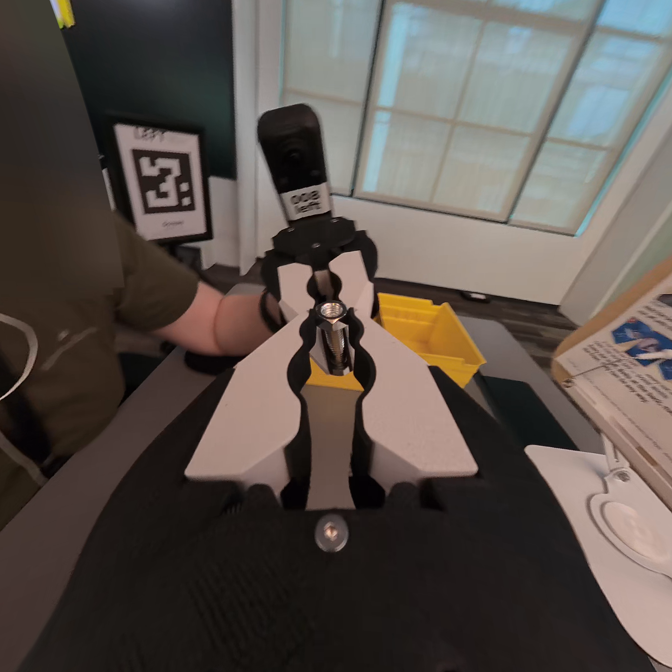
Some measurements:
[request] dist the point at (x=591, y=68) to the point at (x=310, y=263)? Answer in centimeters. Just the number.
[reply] 344.3
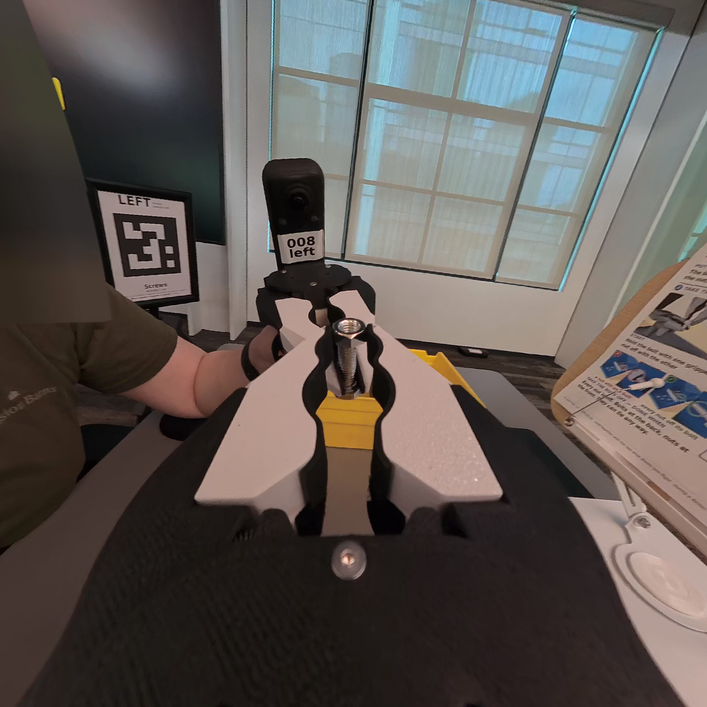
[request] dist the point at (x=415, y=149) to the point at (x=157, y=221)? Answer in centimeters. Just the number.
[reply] 253.9
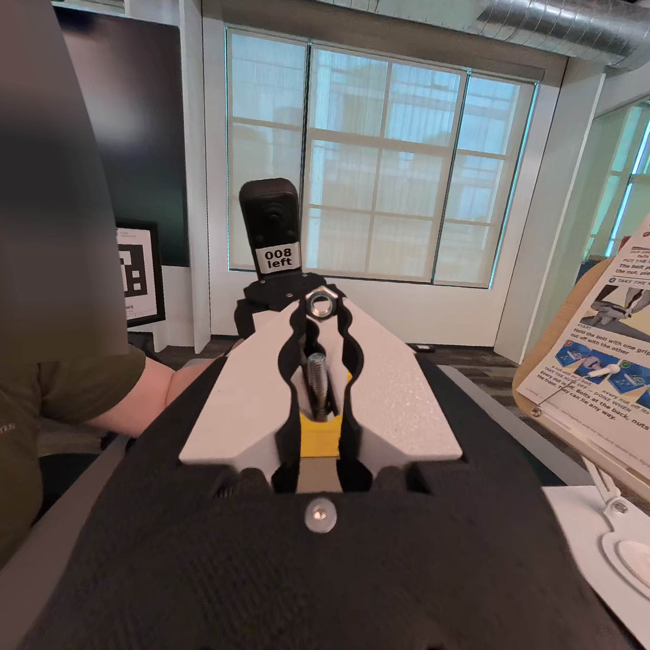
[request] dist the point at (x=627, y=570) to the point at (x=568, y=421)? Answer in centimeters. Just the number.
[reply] 16.3
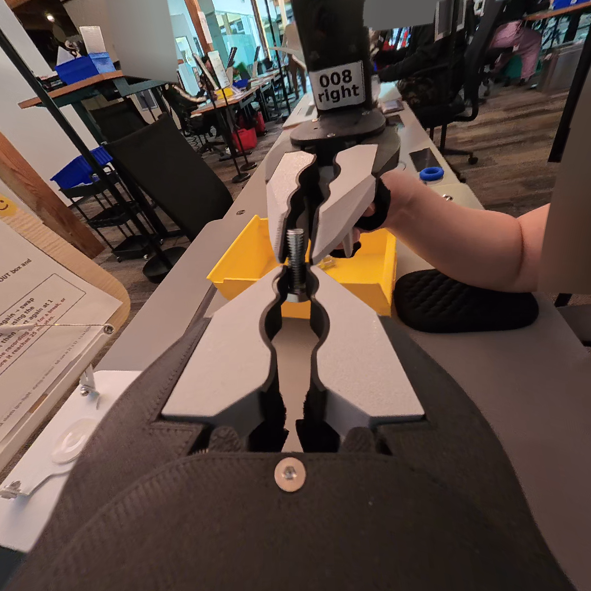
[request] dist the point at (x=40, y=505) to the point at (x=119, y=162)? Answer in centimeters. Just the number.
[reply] 84.2
